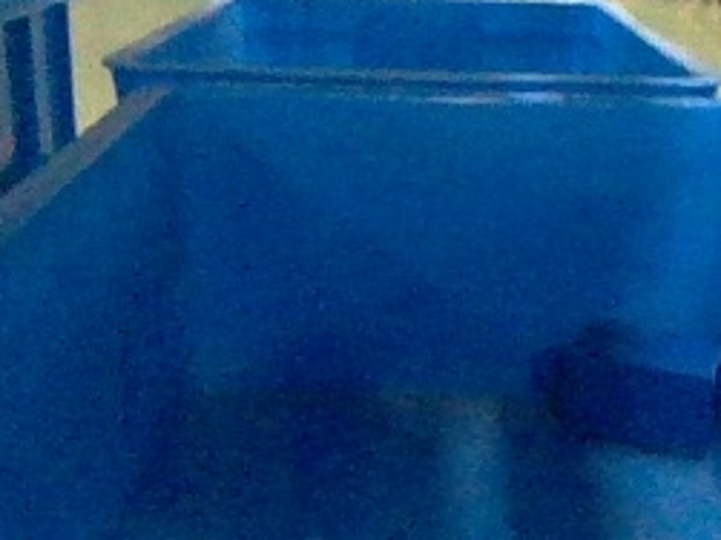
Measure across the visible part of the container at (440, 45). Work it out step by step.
Physical span ≈ 32.8 cm
Endpoints: (130, 45), (673, 45)
Apparent span = 673 - 130 = 543 px
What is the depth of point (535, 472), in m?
0.538
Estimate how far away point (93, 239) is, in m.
0.416
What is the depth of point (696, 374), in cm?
53.0
